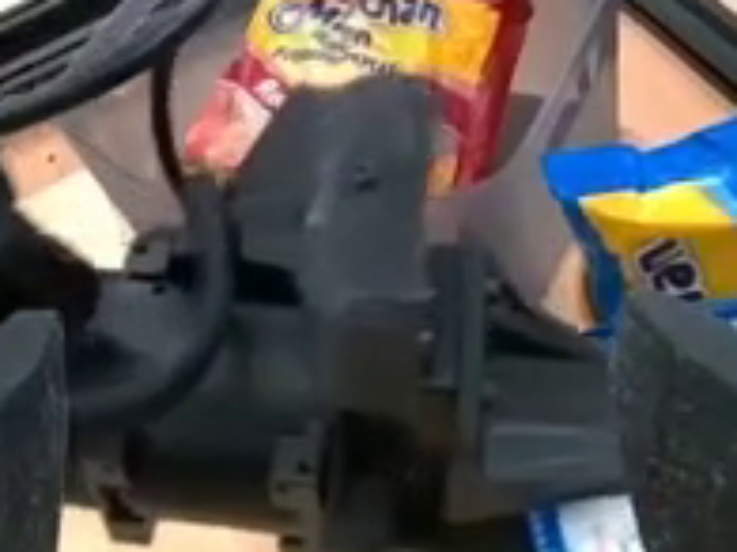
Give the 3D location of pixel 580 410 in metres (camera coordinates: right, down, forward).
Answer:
(0.042, 0.027, 0.265)

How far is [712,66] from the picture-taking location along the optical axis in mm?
509

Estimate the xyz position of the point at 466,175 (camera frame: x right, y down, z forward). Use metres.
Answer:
(0.035, -0.038, 0.465)

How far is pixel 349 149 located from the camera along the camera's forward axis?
22.6 cm

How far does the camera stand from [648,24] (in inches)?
21.55

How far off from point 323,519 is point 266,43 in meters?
0.291

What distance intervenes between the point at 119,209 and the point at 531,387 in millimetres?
277

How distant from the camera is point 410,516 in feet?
0.879

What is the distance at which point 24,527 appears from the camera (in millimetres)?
88

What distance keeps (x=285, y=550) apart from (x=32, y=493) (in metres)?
0.195

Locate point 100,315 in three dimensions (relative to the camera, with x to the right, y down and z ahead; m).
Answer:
(-0.059, 0.008, 0.265)

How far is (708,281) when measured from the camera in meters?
0.348

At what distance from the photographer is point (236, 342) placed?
0.254m

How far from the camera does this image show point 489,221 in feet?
1.373

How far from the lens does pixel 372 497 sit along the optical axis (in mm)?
262
